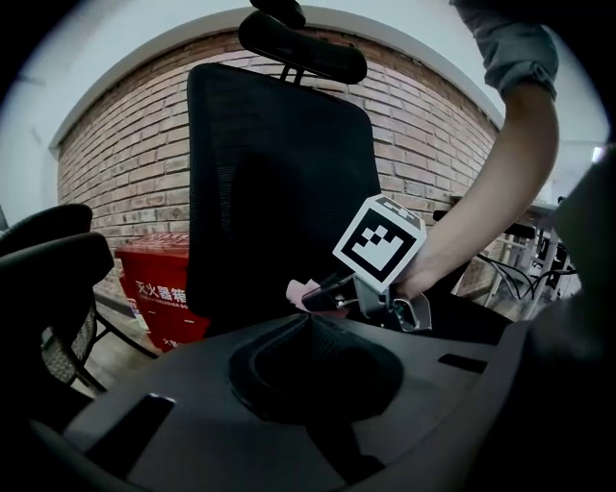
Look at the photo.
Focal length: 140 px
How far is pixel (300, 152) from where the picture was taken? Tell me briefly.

27.3 cm.

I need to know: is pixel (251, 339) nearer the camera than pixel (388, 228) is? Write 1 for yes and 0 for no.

1

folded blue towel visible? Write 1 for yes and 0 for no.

0

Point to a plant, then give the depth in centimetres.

The camera can't see the plant from here.

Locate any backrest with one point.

(279, 192)

